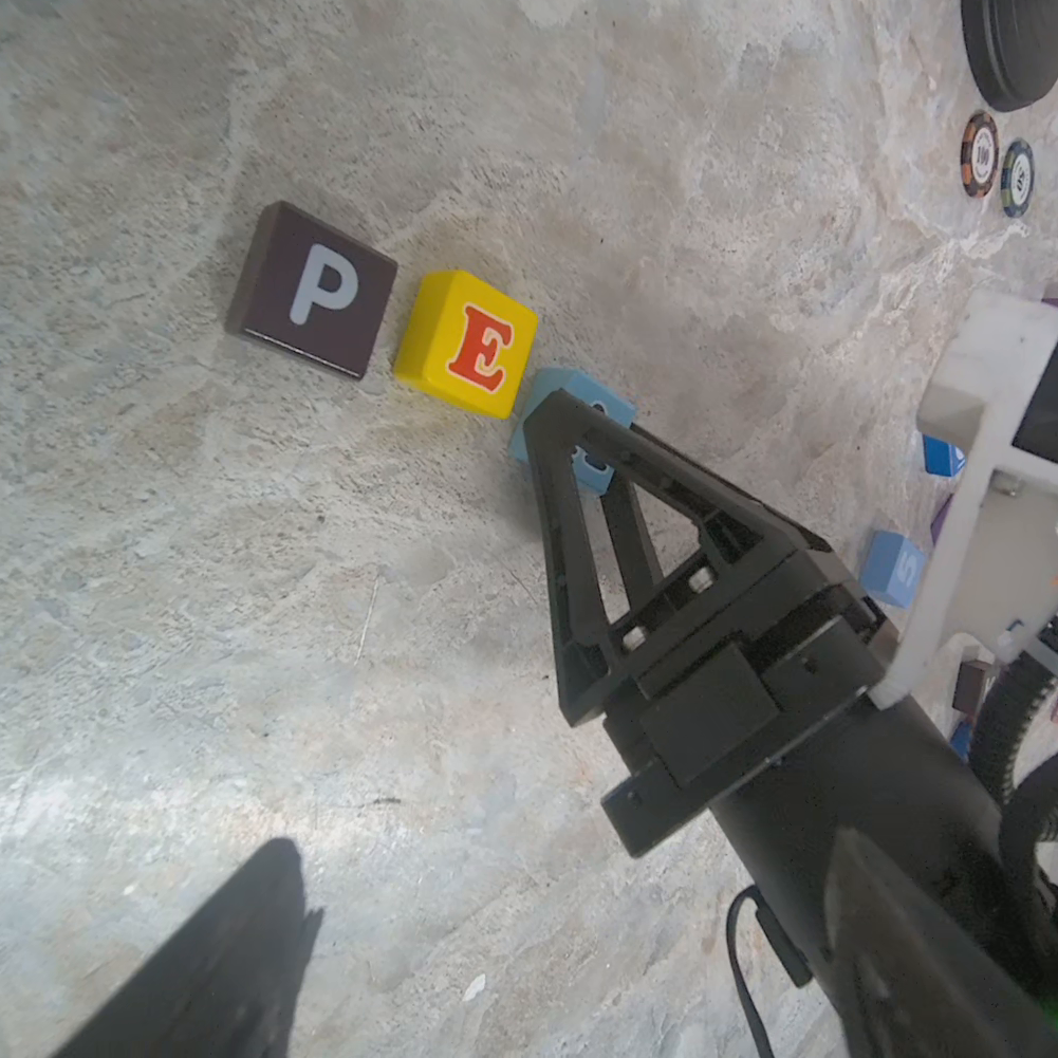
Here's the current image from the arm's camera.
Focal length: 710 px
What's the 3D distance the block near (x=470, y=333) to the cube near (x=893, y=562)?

10.5in

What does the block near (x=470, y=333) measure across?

1.3in

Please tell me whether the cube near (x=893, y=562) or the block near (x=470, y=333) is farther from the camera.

the cube

